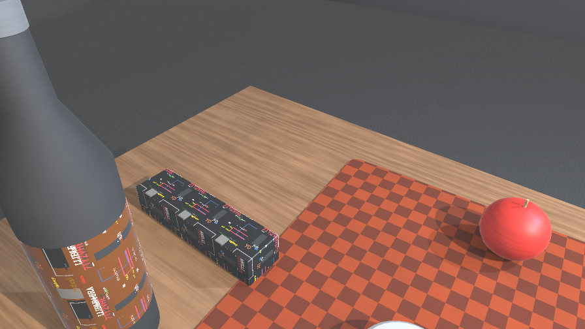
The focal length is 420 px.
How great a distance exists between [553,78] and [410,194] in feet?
7.488

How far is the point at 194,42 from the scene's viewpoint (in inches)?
105.78

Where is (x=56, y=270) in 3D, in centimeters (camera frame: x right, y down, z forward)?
(-16.4, 7.4, 29.2)

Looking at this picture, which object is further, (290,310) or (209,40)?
(209,40)

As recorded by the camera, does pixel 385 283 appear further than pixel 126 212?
Yes

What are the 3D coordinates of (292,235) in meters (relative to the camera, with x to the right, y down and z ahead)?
(0.000, 0.084, 0.494)

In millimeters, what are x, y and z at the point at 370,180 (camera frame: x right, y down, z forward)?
(108, 22, 580)

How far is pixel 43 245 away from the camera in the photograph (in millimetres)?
277

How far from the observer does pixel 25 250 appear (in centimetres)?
29.0

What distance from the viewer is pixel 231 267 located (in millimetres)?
441

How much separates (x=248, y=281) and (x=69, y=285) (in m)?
0.176

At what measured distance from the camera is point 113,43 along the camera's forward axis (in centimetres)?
264.4

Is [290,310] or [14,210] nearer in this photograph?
[14,210]

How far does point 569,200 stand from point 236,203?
1455 mm

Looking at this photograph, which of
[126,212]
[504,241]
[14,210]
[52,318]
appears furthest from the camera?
[504,241]

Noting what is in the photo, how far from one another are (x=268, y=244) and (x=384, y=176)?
227mm

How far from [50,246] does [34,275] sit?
0.210 metres

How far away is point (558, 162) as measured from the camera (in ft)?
5.604

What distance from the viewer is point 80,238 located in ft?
0.924

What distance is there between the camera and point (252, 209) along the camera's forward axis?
531mm

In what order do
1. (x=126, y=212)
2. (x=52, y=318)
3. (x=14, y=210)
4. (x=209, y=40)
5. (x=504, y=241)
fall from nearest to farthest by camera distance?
(x=14, y=210) < (x=126, y=212) < (x=52, y=318) < (x=504, y=241) < (x=209, y=40)

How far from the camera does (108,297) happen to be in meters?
0.323

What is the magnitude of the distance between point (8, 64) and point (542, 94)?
8.064 feet
